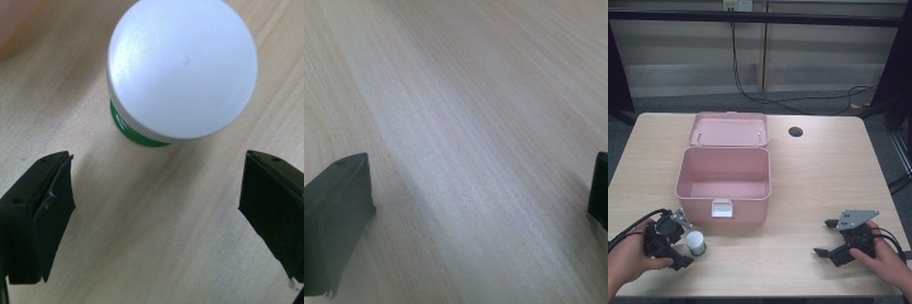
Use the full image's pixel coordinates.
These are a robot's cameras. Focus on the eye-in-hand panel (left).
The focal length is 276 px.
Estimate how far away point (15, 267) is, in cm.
6.7
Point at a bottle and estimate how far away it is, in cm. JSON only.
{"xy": [181, 70], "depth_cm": 7.1}
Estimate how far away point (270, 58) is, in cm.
13.0
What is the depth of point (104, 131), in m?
0.123
